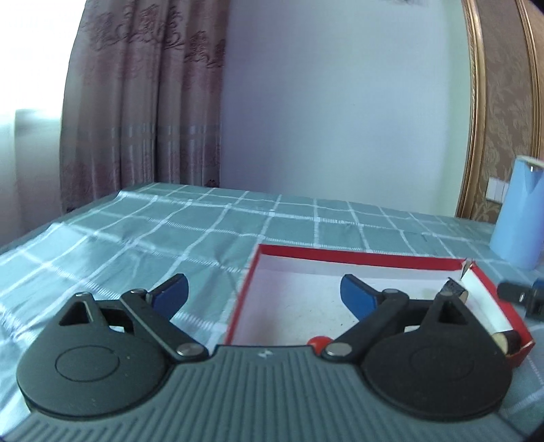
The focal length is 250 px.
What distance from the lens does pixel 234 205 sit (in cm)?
53.2

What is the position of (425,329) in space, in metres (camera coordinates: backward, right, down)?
(-0.061, 0.049, 0.035)

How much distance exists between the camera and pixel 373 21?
0.84 metres

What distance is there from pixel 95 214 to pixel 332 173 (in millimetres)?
992

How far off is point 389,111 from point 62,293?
1214 millimetres

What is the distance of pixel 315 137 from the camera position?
3.718 ft

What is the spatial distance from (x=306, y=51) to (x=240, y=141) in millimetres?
585

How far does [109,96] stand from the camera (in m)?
0.70

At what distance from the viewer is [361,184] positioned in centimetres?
110.5

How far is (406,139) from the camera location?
37.75 inches

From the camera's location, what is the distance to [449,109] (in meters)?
0.82

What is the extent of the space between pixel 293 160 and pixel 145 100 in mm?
731

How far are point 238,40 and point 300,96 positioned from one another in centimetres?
48.9

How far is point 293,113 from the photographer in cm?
114.1

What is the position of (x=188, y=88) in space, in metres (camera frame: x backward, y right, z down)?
(-1.080, -0.370, -0.613)

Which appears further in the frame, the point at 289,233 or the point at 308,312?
the point at 289,233

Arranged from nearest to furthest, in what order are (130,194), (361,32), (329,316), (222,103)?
1. (329,316)
2. (130,194)
3. (361,32)
4. (222,103)

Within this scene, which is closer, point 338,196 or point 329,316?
point 329,316

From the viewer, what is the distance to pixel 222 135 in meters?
1.32

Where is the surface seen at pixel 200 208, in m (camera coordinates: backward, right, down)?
(-0.520, -0.134, -0.016)

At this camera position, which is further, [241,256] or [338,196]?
[338,196]

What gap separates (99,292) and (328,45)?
1251mm

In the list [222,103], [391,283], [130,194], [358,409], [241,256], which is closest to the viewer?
[358,409]
